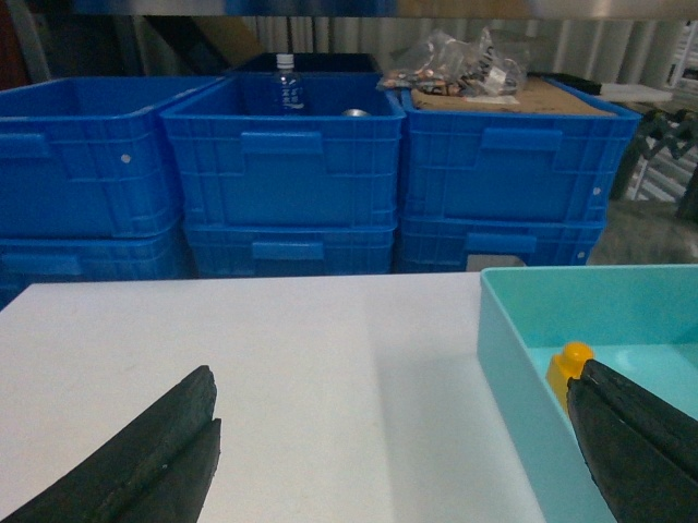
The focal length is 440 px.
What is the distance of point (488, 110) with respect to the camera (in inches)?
27.71

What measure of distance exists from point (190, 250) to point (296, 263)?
0.171 metres

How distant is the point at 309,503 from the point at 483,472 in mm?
141

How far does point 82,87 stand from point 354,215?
0.596 m

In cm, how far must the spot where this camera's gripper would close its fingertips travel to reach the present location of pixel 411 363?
37.9

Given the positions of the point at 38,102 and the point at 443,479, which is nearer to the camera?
the point at 443,479

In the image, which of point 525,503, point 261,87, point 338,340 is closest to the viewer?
point 525,503

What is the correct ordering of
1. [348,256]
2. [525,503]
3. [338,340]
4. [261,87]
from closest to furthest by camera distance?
[525,503] < [338,340] < [348,256] < [261,87]

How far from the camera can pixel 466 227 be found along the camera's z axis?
2.211 ft

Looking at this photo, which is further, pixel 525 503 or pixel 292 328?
pixel 292 328

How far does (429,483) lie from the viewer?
34.6cm

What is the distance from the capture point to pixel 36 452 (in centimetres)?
37.3

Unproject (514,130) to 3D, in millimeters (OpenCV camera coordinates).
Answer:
(208, -190, 592)

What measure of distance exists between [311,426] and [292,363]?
9.0cm

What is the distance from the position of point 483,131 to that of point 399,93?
0.210 meters

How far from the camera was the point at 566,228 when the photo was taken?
66.7 centimetres

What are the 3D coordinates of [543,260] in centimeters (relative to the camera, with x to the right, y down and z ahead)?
(29.4, -1.6, 70.3)

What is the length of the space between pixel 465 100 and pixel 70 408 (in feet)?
2.300

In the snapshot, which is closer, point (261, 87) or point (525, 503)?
point (525, 503)

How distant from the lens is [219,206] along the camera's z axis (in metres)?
0.622

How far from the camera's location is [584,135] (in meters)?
0.601

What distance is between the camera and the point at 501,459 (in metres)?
0.365

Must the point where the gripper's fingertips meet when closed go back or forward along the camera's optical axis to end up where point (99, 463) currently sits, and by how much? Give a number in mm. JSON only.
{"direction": "back", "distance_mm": 30}

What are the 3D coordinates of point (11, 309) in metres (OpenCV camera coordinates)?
(-0.432, 0.049, 0.543)

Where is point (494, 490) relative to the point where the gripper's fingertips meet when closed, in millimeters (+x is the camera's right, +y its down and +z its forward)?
(96, 149, 241)

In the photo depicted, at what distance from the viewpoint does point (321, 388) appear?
43.6 centimetres

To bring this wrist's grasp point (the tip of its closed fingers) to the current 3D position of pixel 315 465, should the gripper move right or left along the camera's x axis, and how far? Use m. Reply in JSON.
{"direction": "left", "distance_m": 0.045}
